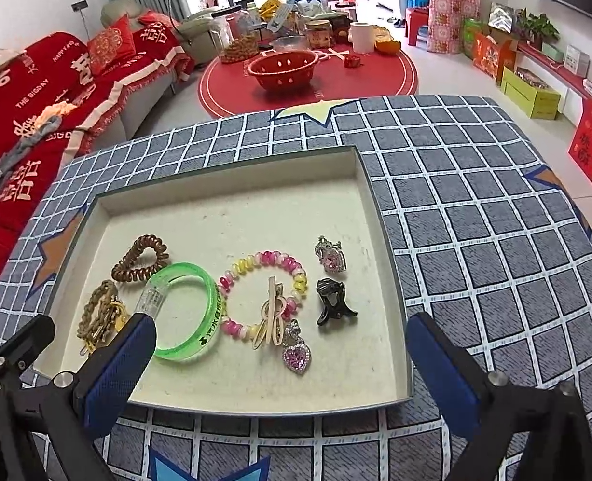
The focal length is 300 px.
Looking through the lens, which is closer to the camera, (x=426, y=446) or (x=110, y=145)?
(x=426, y=446)

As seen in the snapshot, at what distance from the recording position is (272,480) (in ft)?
0.44

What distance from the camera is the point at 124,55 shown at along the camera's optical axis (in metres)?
1.46

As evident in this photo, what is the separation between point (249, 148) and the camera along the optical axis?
1.100ft

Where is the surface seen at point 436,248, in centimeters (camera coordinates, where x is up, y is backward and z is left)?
(-0.7, -21.7, -11.1)

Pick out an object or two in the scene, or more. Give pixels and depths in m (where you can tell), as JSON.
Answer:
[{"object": "green bangle", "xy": [184, 312]}, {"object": "small pink charm", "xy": [330, 257], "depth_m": 0.212}, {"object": "grid-patterned cloth", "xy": [481, 240], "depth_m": 0.212}, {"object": "brown coil tie", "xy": [141, 264]}, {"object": "beaded bracelet", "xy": [264, 262]}, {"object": "shallow tray", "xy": [384, 240], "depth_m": 0.196}]

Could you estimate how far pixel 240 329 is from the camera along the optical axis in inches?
7.67

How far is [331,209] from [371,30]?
83.3 cm

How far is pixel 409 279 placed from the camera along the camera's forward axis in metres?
0.20

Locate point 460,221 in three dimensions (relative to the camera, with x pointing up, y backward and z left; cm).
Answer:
(1.6, -22.7, -14.2)

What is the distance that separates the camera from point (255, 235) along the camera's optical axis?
25.0 centimetres

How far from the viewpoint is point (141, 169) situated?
0.36 m

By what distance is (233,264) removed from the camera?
0.754 ft

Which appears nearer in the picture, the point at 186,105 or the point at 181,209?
the point at 181,209

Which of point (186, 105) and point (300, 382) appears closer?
point (300, 382)

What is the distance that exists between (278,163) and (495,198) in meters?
0.21

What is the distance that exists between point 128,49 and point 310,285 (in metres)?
2.13

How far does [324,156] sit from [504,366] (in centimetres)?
22.6
